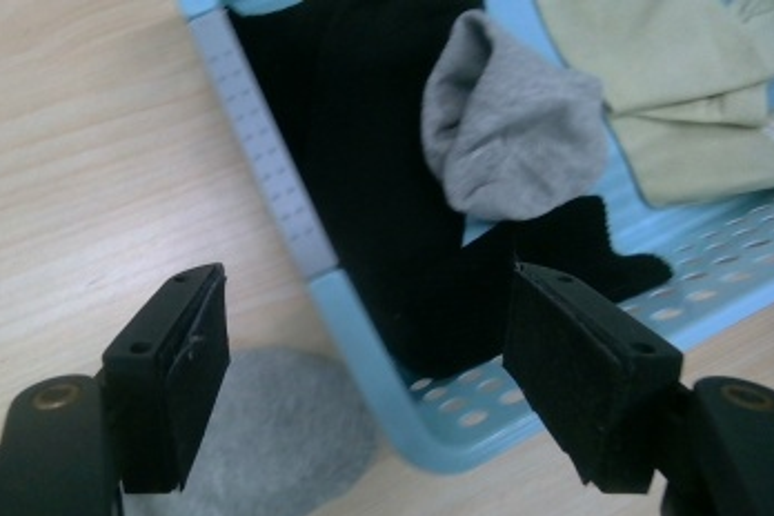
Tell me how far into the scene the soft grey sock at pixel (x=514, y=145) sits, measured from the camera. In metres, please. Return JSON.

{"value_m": 0.200}

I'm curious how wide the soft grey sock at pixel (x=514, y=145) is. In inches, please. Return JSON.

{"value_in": 3.3}

